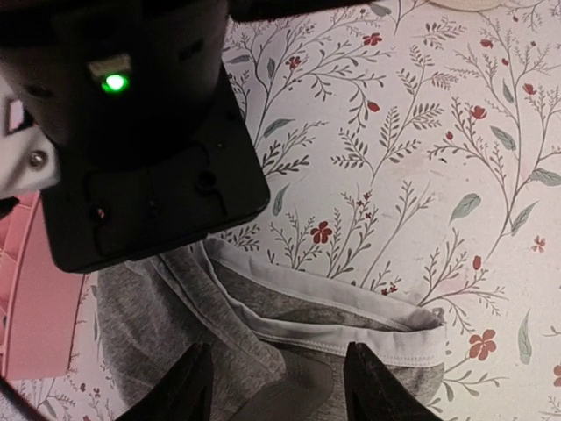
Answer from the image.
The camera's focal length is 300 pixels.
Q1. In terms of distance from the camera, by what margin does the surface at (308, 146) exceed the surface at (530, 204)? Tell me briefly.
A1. Estimated 7.5 cm.

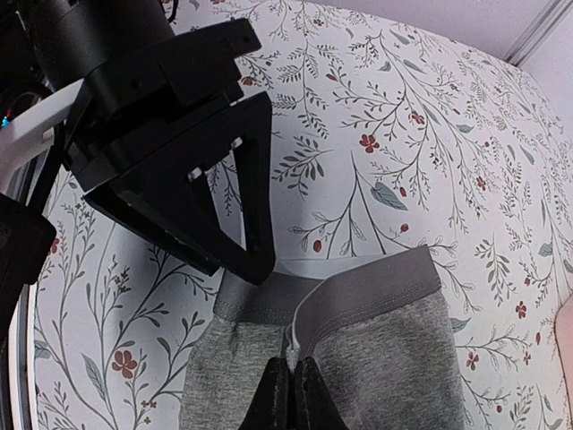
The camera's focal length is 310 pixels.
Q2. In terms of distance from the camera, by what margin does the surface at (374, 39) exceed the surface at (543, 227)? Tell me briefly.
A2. Estimated 6.0 cm.

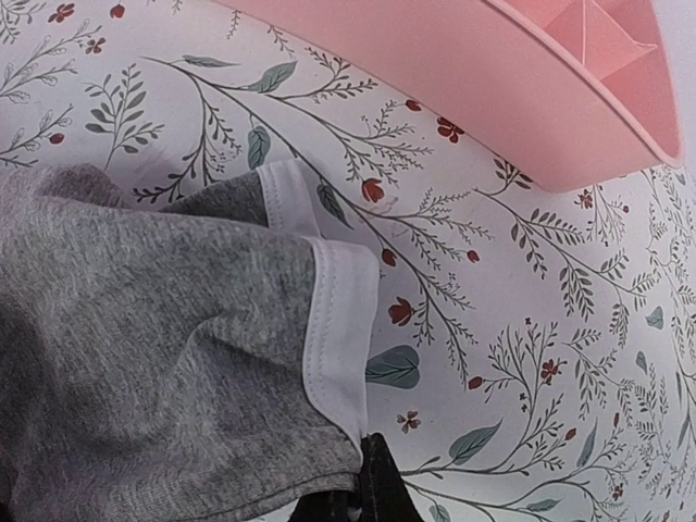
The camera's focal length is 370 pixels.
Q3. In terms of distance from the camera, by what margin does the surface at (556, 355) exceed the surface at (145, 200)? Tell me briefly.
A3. Estimated 4.2 cm.

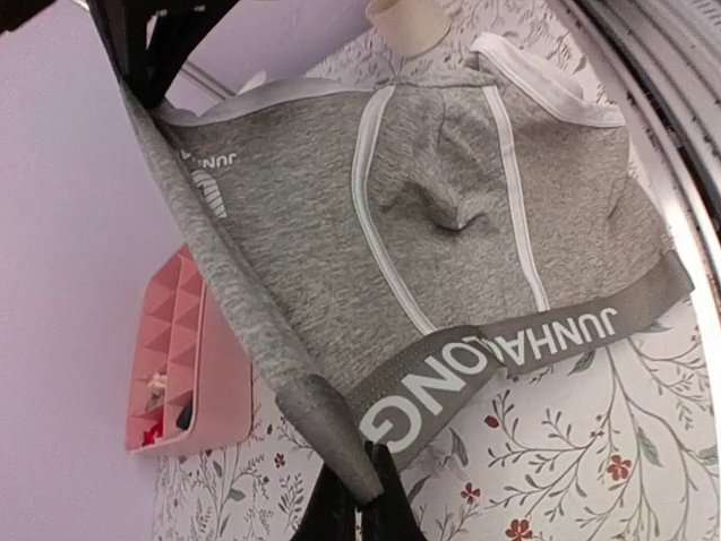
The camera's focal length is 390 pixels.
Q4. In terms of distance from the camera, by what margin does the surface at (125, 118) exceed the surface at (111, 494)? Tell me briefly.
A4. Estimated 18.7 cm.

